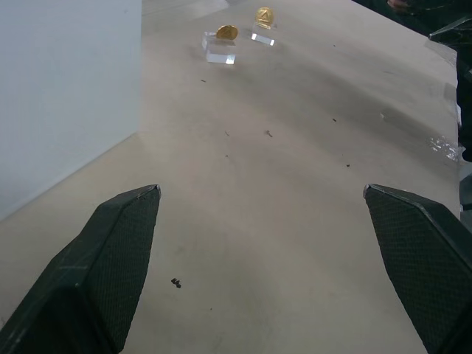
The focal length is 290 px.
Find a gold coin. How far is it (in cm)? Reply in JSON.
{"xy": [226, 32], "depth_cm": 28.7}
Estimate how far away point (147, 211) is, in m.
0.091
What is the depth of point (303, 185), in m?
0.192
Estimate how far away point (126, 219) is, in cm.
7.4
